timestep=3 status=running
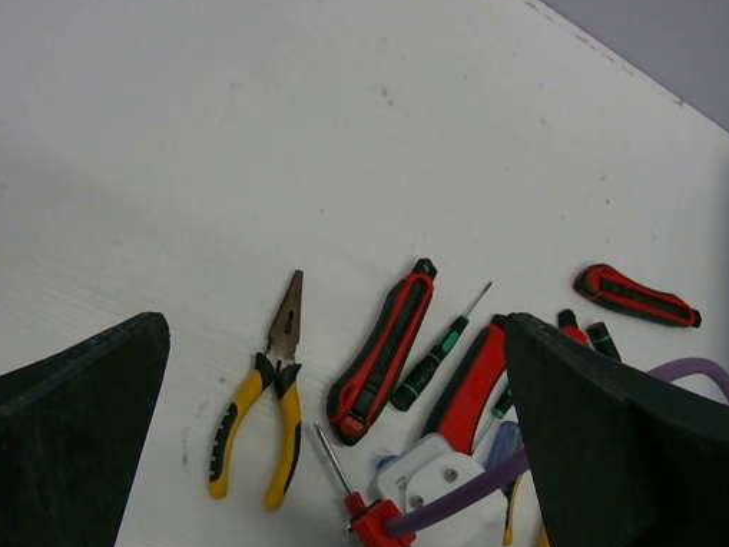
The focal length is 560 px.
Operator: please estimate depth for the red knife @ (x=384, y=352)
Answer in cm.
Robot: about 41.4 centimeters
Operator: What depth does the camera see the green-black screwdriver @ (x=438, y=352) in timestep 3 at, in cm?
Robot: about 44.2 centimeters
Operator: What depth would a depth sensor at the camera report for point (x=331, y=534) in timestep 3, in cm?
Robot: about 38.2 centimeters
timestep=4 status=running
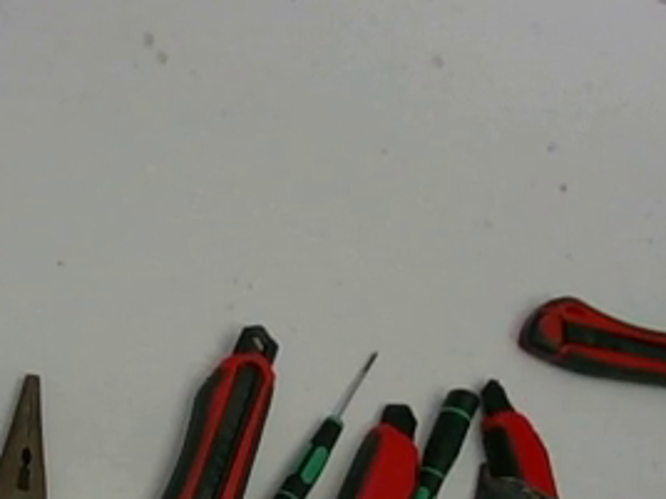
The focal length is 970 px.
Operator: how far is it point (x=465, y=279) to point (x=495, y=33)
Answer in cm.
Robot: about 17.6 centimeters
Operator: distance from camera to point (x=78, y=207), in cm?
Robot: about 43.9 centimeters
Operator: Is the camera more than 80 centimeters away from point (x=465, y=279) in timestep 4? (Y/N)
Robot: N
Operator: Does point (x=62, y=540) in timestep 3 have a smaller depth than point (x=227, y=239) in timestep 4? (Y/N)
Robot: Y
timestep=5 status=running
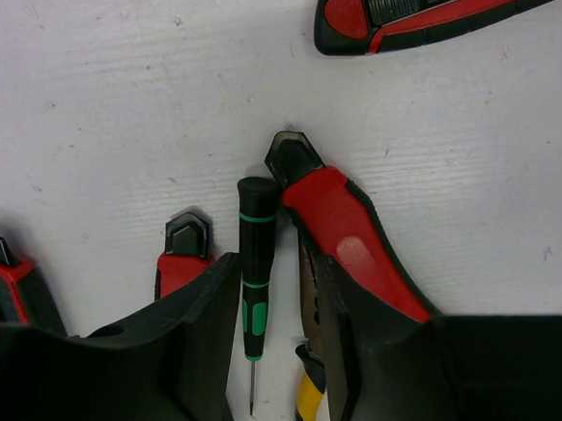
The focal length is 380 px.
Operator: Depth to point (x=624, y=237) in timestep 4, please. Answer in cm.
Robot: about 62.2 centimeters
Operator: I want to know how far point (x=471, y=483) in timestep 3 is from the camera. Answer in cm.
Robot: about 22.5 centimeters
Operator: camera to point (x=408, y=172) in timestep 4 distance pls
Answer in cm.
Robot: about 55.1 centimeters
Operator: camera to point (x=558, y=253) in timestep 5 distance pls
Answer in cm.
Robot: about 17.0 centimeters
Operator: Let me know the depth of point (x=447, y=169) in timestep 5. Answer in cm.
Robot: about 15.8 centimeters
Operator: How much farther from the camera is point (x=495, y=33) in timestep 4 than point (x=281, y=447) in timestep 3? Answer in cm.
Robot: 25.2 centimeters
